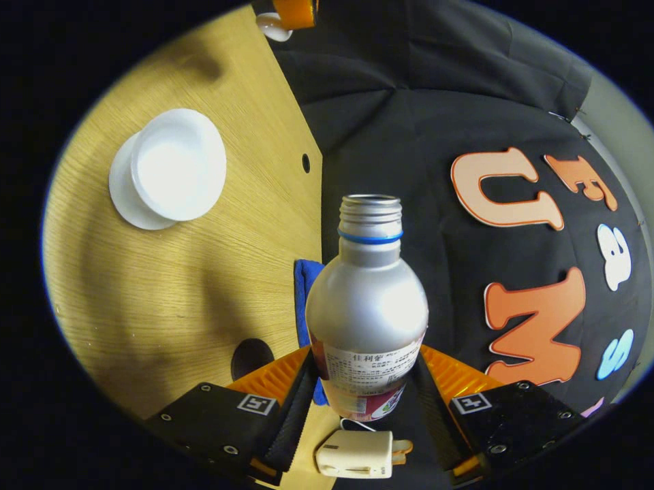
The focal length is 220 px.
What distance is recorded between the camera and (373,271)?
0.286ft

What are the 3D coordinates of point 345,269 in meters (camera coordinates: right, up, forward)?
(0.008, -0.011, 0.091)

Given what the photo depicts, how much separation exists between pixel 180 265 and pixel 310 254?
0.313 m

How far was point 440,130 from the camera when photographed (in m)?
0.513

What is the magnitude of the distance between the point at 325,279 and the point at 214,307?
191 mm

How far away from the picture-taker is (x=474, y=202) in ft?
1.342

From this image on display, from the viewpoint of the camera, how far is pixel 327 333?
0.287ft

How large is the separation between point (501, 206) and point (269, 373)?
21.42 inches

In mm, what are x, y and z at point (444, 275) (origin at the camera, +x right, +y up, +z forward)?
(235, -69, 391)

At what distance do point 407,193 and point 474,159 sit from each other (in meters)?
0.239

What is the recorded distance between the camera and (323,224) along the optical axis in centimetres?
56.4

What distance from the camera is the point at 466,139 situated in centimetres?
48.1

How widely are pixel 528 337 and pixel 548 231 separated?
0.287 metres

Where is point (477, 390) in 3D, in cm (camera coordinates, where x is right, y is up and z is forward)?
(6.5, -7.8, 6.1)

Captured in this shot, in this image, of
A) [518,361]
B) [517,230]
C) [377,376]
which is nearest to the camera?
[377,376]

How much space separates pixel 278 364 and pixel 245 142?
357 mm

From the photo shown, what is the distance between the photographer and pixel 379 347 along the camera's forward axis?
80mm

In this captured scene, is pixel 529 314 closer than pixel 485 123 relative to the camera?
Yes

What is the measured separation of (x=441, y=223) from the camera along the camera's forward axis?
422mm

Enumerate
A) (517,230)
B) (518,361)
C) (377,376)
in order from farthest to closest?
(517,230), (518,361), (377,376)

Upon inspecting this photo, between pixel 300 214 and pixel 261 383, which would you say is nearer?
pixel 261 383

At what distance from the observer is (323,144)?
648mm
